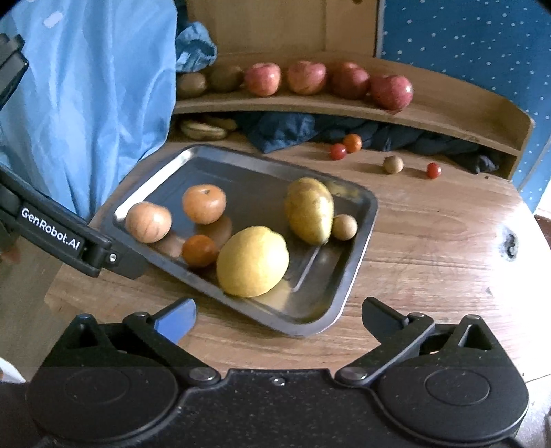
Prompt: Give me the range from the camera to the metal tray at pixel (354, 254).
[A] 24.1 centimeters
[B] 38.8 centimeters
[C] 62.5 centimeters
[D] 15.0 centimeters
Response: [A]

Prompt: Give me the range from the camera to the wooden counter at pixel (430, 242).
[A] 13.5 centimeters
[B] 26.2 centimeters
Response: [B]

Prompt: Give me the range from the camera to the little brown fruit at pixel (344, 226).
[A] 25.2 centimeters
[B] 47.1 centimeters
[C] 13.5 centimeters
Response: [A]

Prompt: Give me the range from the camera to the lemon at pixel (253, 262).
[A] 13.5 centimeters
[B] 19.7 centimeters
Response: [B]

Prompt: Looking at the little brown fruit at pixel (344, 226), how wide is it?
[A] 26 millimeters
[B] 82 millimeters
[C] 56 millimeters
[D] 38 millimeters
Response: [A]

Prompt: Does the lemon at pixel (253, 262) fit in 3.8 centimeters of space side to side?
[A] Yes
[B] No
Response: [B]

